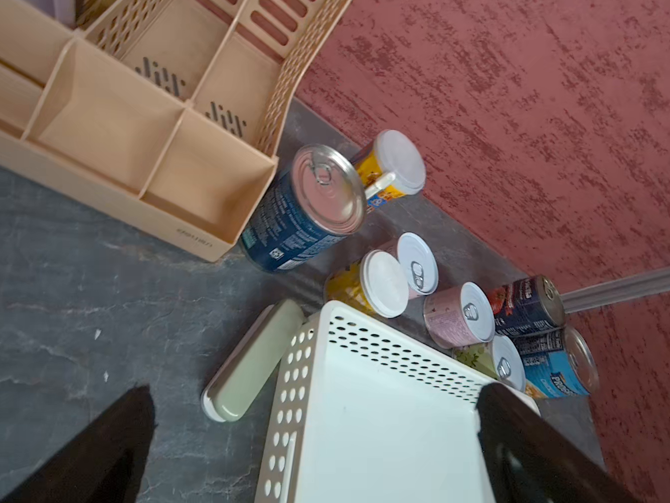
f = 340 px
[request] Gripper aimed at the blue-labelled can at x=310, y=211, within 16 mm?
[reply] No
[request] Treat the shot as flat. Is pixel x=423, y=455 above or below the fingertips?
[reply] Below
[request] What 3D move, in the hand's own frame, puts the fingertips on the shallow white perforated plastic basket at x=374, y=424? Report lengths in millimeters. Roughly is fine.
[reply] right: 64; down: 270; forward: 165
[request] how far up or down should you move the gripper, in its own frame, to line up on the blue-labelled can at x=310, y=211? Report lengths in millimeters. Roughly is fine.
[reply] down: 39
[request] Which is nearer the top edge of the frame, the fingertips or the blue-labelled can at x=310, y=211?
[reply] The blue-labelled can at x=310, y=211
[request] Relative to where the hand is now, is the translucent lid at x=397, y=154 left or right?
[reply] right
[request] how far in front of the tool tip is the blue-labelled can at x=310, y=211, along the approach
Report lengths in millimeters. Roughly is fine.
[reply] 187
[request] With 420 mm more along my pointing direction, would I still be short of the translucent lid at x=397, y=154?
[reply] No
